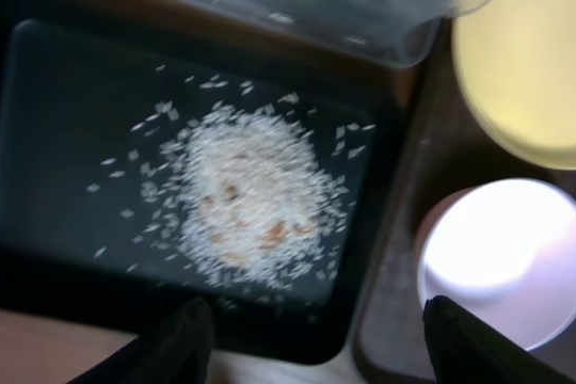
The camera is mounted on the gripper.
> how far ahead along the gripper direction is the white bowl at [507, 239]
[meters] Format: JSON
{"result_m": 0.154}
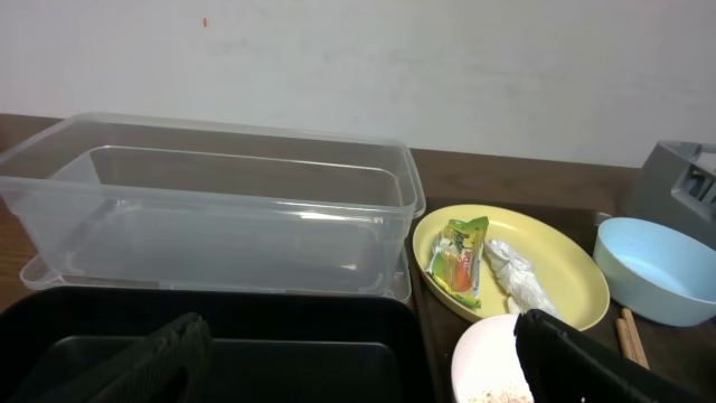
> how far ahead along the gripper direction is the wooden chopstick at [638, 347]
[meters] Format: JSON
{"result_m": 0.143}
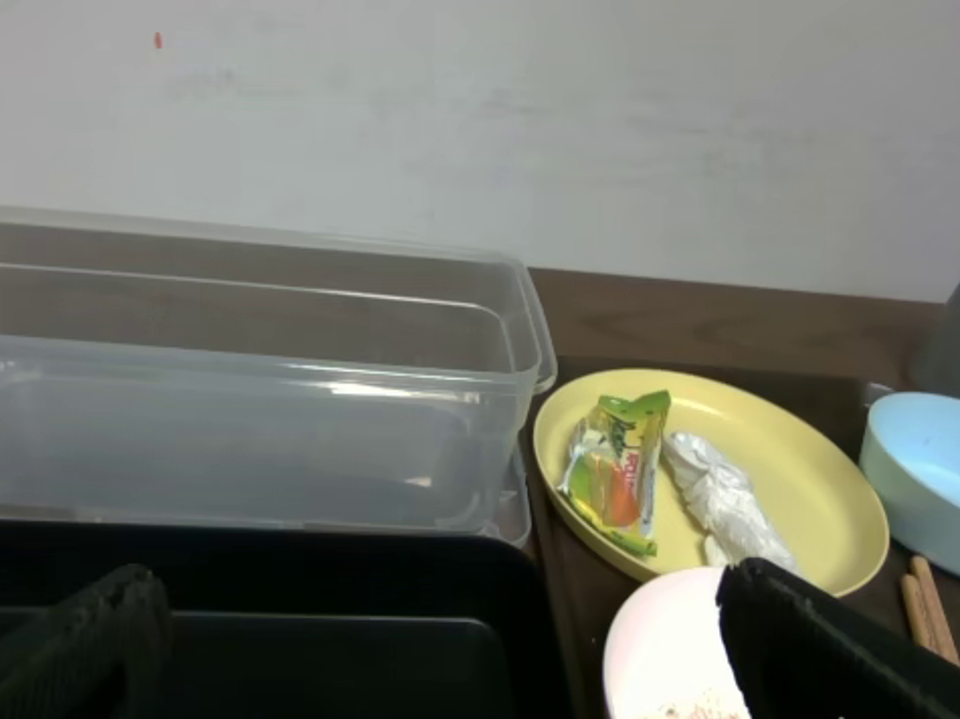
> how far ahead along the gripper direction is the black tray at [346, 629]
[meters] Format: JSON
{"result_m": 0.126}
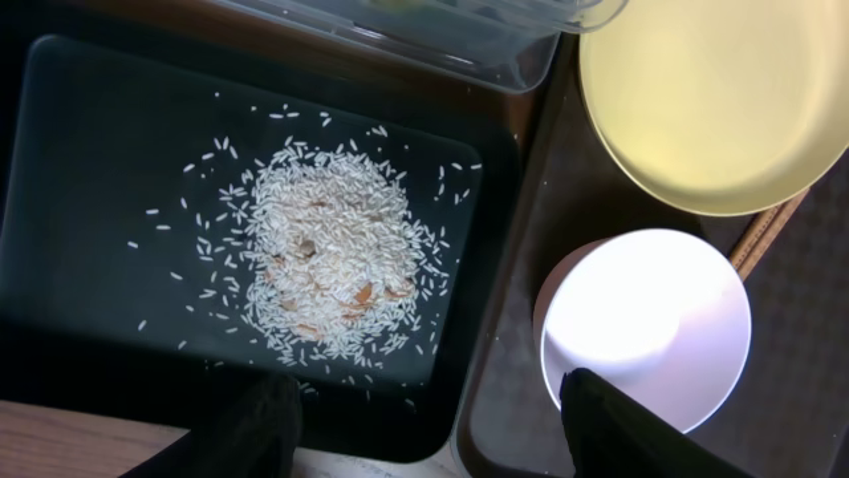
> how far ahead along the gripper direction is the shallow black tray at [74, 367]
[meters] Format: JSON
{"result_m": 0.111}
